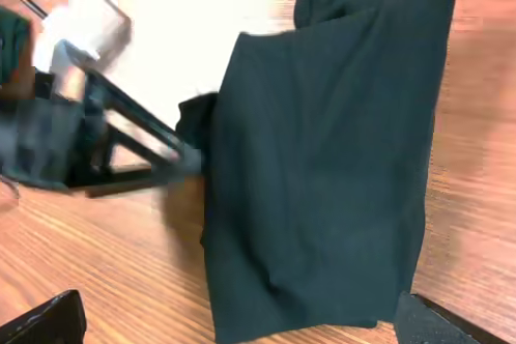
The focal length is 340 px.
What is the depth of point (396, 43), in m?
0.23
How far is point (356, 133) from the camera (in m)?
0.24
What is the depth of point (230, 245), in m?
0.28
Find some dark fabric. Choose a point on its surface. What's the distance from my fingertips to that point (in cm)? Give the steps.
Where the fingertips would meet: at (246, 308), depth ≈ 9.5 cm
Dark fabric: at (316, 129), depth ≈ 25.4 cm
Ahead = object depth − fingertip depth = 25.4 − 9.5 = 15.9 cm
Right of the fingertips ≈ 5.3 cm
Down from the fingertips ≈ -7.8 cm
Distance = √(ahead² + right² + down²) = √(15.9² + 5.3² + (-7.8)²) = 18.5 cm
